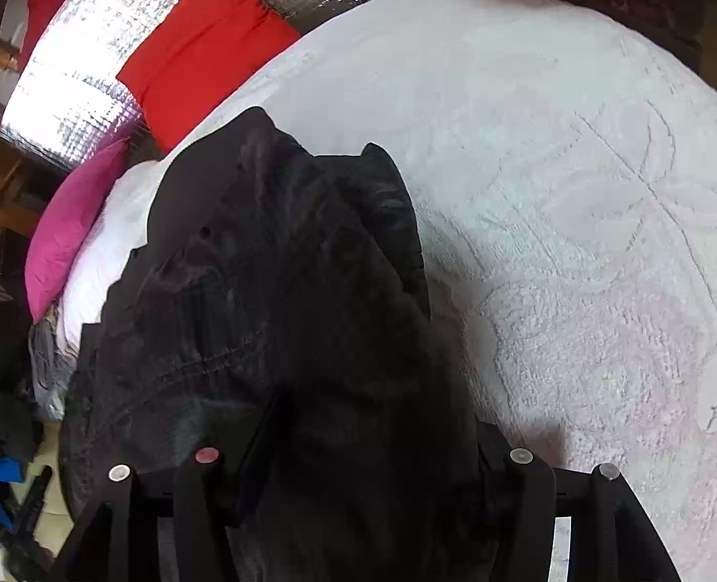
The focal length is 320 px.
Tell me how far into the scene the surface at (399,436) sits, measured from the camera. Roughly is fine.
I'd estimate 4 in.
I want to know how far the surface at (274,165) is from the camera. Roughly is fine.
Roughly 6 in from the viewpoint.
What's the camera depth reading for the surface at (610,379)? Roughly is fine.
Roughly 3 in from the viewpoint.
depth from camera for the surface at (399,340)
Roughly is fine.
It's about 4 in away.
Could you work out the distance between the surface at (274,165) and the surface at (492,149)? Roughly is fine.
Around 4 in.
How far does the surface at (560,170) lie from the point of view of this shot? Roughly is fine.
It's roughly 5 in from the lens.
